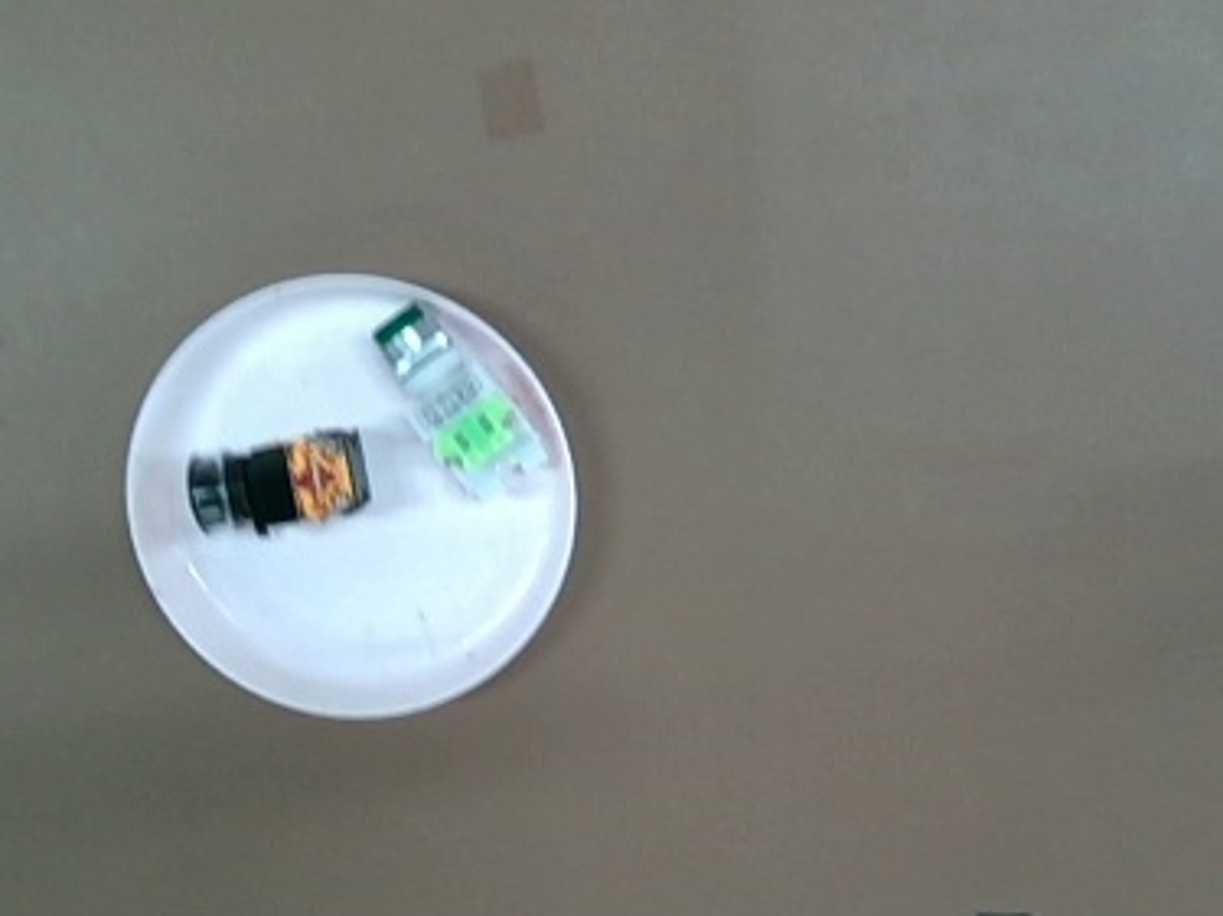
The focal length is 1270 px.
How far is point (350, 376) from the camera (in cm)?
53.4
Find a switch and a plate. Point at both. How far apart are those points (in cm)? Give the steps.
Switch: at (282, 487), depth: about 51.4 cm
Plate: at (360, 637), depth: about 55.2 cm
Gap across the image: about 7.0 cm
Depth gap = 55.2 - 51.4 = 3.8 cm
Distance = sqrt(gap across the image^2 + depth gap^2) = sqrt(7.0^2 + 3.8^2) = 8.0 cm
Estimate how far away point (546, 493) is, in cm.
54.0
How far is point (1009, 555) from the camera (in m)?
0.558
